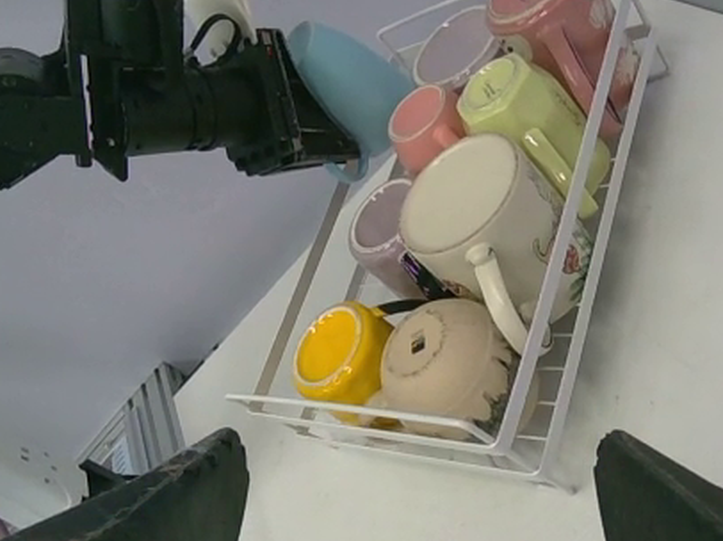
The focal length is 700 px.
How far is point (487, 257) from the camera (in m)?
0.440
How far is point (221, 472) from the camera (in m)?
0.131
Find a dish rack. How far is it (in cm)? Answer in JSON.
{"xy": [560, 411], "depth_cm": 47.0}
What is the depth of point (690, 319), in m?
0.497
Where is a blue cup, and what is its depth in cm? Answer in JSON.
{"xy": [346, 82], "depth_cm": 55.6}
